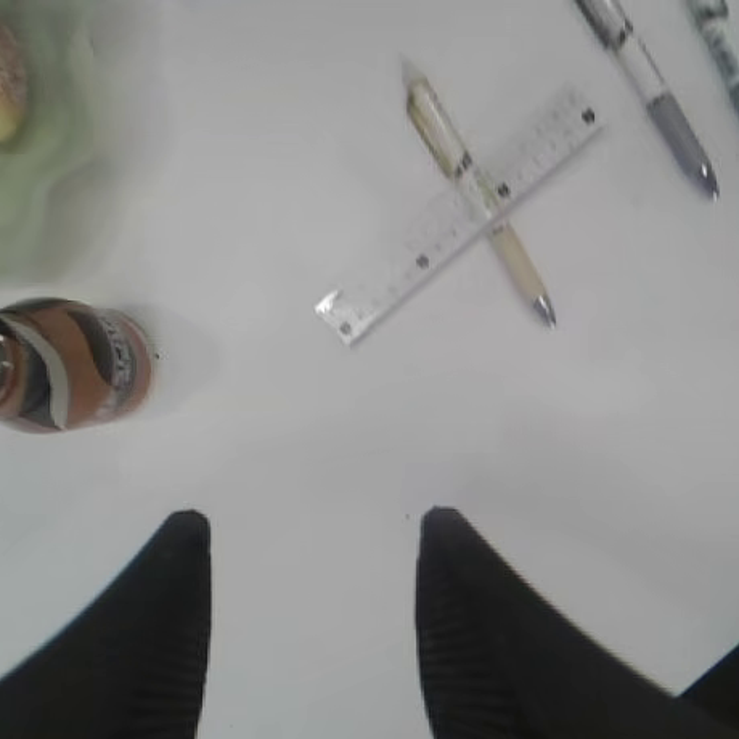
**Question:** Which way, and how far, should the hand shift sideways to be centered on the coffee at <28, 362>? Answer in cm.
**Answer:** Left: 9.8 cm.

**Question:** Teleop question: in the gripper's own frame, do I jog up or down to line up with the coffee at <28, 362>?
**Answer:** Down.

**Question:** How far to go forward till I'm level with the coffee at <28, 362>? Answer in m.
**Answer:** 0.154 m.

